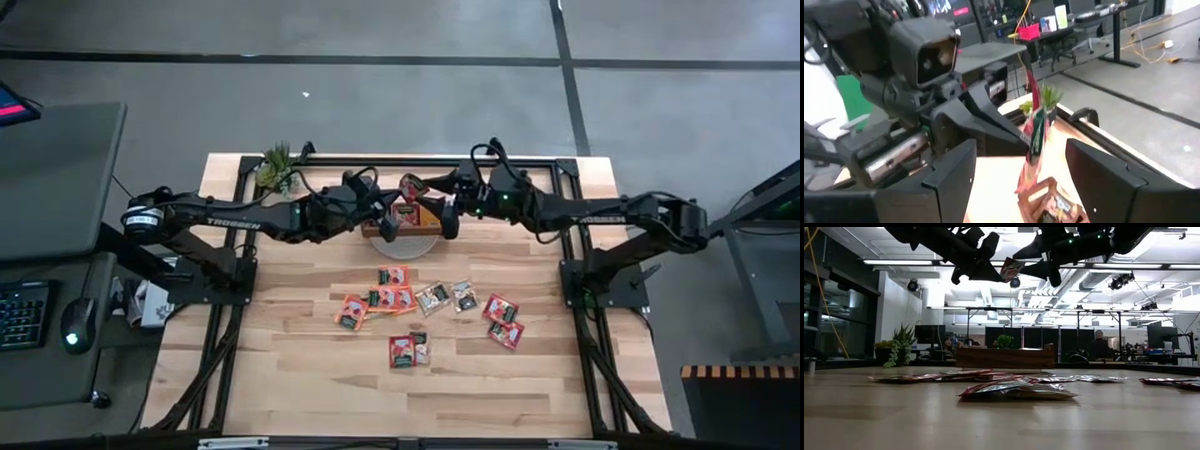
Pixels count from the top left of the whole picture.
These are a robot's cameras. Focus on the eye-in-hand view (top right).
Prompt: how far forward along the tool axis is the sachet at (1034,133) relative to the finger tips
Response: 0.5 cm

